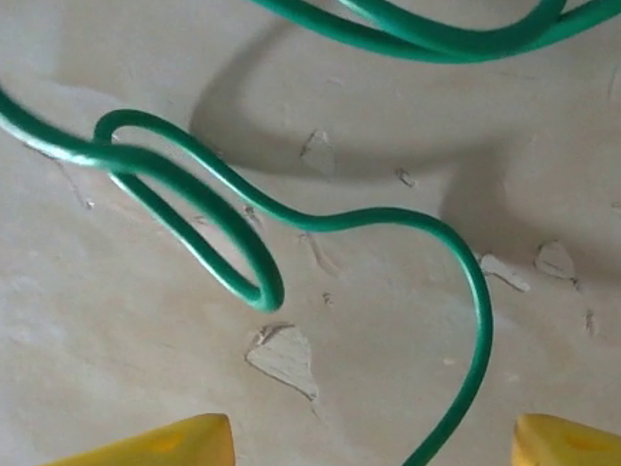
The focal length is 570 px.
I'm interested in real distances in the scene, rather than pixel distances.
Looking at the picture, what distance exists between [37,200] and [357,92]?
68 mm

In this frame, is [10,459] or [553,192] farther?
[10,459]

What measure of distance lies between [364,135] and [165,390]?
7.0 cm

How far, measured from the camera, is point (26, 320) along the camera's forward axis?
127mm

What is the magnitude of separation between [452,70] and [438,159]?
0.01m

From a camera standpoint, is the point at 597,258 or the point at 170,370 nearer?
the point at 597,258

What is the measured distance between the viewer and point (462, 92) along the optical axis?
0.311 feet

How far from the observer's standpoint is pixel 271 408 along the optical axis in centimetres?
12.0

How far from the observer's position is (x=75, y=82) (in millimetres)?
109

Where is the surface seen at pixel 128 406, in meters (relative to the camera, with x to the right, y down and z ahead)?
(-0.040, 0.038, 0.128)

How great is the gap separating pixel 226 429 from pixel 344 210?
0.04m

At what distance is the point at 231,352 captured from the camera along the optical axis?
0.12 meters

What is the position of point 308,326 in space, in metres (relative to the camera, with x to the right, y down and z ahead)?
(0.000, 0.019, 0.113)

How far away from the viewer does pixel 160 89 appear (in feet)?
0.35

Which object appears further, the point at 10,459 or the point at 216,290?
the point at 10,459

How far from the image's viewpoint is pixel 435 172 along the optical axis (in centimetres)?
10.0

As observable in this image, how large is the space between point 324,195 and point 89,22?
2.07 inches

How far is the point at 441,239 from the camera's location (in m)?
0.10

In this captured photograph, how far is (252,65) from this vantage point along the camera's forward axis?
101mm

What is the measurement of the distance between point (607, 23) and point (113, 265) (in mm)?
102

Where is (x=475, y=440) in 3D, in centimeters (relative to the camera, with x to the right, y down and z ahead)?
(3.4, 4.3, 11.3)
